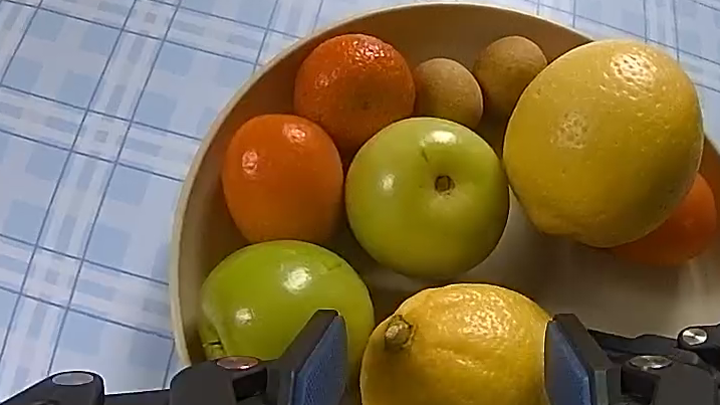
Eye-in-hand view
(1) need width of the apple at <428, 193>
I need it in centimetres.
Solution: 4.6 cm
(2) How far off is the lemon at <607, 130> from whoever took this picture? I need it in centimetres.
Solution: 19.9 cm
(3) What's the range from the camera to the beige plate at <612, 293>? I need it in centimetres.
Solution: 24.9 cm
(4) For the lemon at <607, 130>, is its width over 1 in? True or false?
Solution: True
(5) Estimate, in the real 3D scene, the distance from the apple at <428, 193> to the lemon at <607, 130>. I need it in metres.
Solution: 0.051 m
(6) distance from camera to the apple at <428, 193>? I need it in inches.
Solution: 7.9 in
